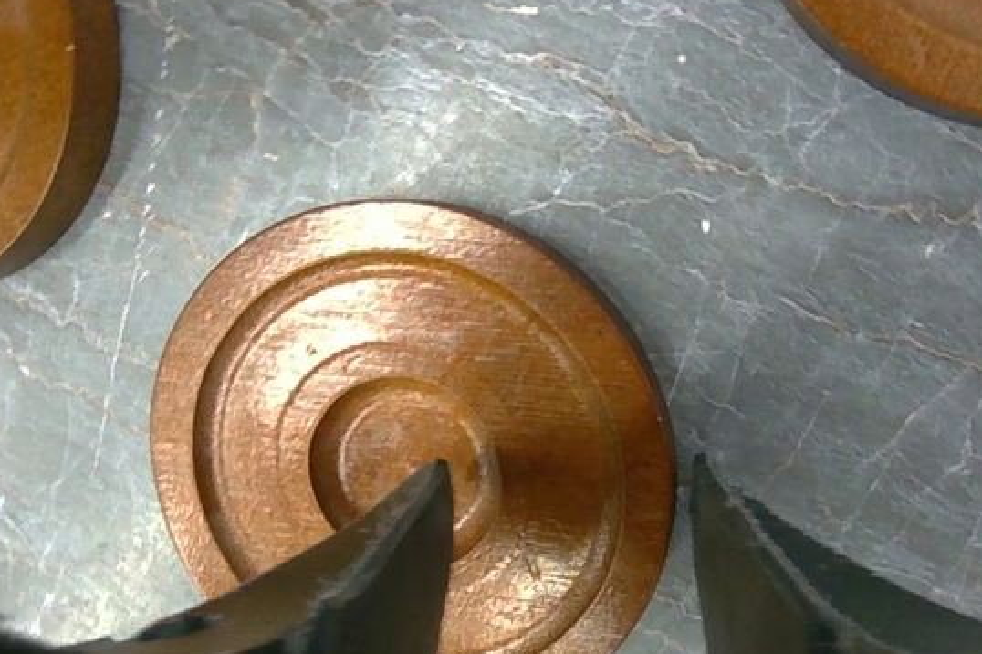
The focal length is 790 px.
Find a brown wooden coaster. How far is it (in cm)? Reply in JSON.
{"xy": [393, 340], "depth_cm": 15.2}
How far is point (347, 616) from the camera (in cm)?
7.9
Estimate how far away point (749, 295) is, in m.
0.146
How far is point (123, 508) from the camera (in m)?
0.184
